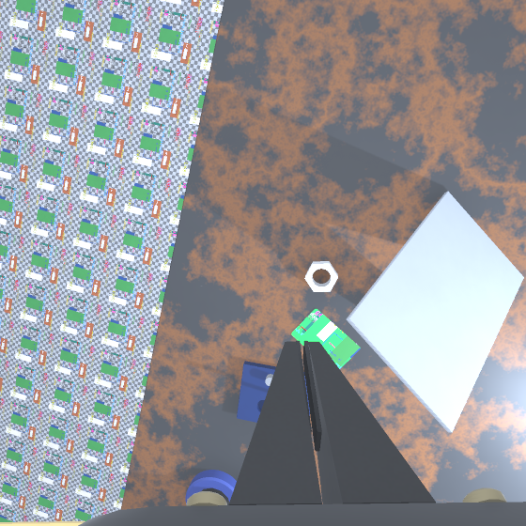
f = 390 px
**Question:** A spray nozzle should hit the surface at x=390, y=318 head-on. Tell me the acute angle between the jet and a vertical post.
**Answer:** ~44°

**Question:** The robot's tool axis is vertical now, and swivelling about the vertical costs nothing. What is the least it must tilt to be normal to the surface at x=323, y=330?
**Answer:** ~0°

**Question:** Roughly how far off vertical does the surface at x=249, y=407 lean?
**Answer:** ~90°

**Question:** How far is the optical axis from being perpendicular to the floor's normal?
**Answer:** ~77°

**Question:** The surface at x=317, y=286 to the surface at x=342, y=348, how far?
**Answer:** ~10 cm

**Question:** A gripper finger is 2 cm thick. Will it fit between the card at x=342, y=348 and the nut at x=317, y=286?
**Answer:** Yep

